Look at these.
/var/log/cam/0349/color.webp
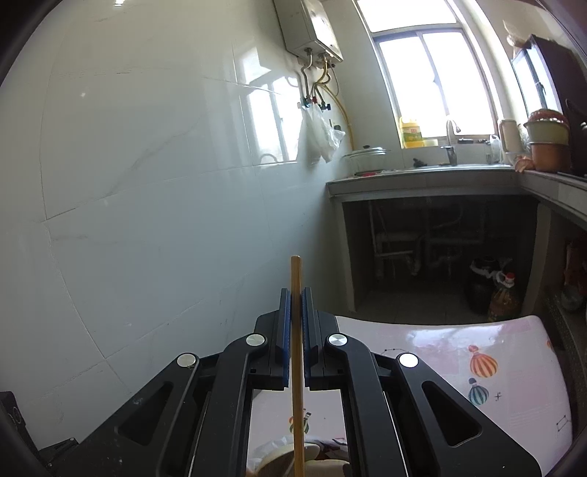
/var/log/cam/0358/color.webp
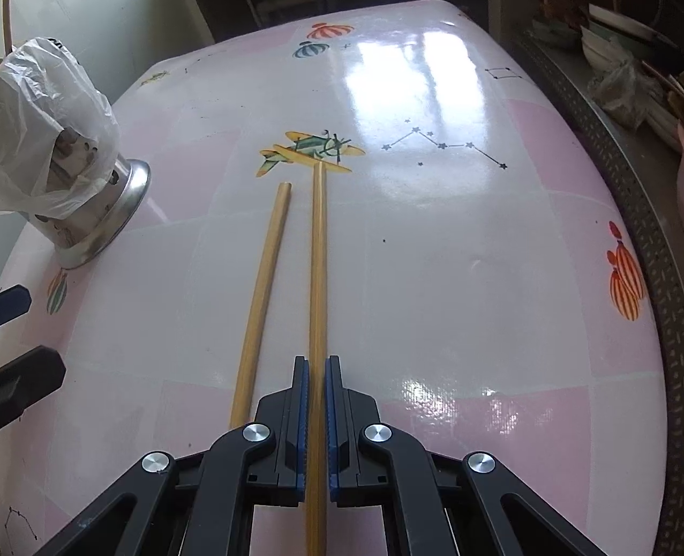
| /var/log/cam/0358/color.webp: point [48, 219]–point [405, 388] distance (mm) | 256 |
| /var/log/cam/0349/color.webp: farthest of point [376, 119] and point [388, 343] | point [376, 119] |
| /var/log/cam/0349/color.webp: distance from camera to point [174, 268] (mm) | 455 |
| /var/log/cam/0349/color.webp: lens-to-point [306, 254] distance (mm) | 913 |
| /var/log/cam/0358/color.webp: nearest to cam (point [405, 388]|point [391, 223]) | point [405, 388] |
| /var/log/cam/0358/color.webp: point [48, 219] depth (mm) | 165 |
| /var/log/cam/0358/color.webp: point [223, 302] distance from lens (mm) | 155 |
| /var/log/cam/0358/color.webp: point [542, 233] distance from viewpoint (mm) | 140 |
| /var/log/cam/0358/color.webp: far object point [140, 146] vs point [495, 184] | point [140, 146] |
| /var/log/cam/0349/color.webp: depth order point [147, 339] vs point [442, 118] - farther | point [442, 118] |
